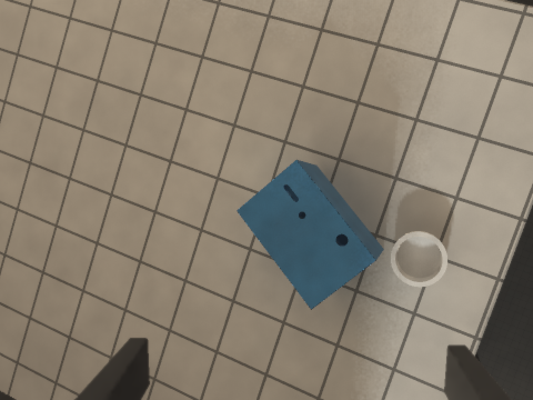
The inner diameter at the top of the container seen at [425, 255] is 3.8 cm.
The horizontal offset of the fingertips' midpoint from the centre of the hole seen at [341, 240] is 2.9 cm.
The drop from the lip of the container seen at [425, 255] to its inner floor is 1.7 cm.
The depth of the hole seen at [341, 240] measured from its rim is 1.4 cm.
